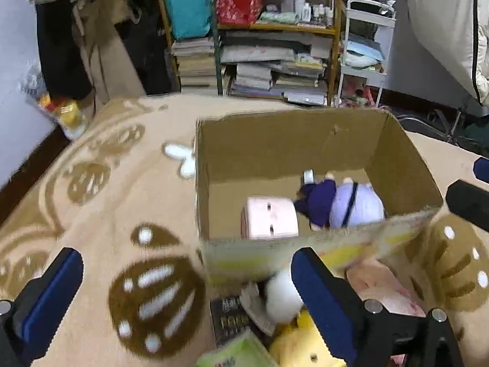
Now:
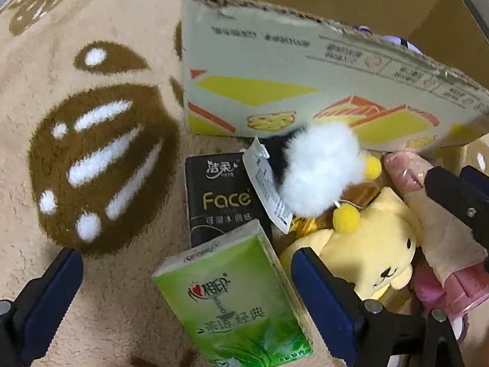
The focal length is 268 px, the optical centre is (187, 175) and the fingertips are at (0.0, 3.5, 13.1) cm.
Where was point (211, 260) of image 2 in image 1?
[226, 351]
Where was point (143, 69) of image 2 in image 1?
[178, 244]
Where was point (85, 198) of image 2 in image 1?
[149, 327]
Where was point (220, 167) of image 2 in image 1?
[229, 303]
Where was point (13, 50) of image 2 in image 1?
[80, 223]
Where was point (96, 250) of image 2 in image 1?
[158, 355]
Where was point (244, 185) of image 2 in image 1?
[243, 311]
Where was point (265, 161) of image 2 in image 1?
[256, 297]
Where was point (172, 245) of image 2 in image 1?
[205, 348]
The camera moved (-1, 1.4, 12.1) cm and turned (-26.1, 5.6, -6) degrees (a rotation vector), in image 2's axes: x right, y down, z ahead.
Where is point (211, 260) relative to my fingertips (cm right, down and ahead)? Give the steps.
Same point in image 1: (226, 351)
Lens distortion: too large to triangulate
Depth ≈ 10.4 cm
Right of the camera = (x − centre x) × depth ÷ focal length = (211 − 187) × 10.4 ÷ 268 = 0.9 cm
Down from the camera = (y − centre y) × depth ÷ focal length = (260 − 175) × 10.4 ÷ 268 = 3.3 cm
Offset = (right, down, depth) − fingertips = (0.9, 3.3, 10.4) − (0.0, 3.5, 13.1) = (0.9, -0.2, -2.7) cm
Between the fingers? maybe
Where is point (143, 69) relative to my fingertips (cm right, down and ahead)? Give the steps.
Same point in image 1: (178, 244)
Lens distortion: too large to triangulate
Depth ≈ 18.6 cm
Right of the camera ≈ -3.3 cm
Down from the camera ≈ -7.9 cm
Offset = (right, down, depth) − fingertips = (-3.3, -7.9, 18.6) − (0.0, 3.5, 13.1) = (-3.3, -11.4, 5.5) cm
Between the fingers? no
